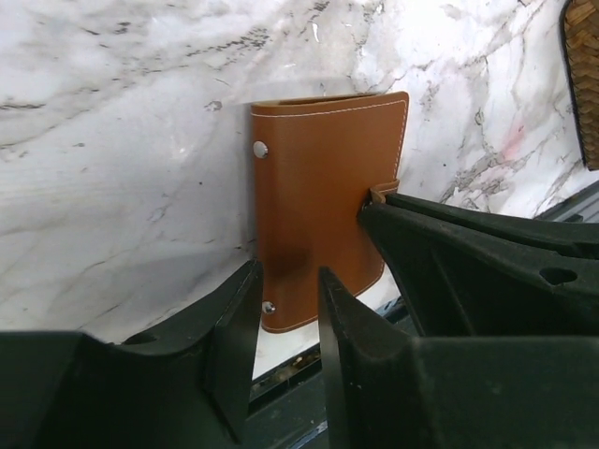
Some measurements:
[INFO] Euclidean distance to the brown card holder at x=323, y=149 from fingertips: 2.1 inches
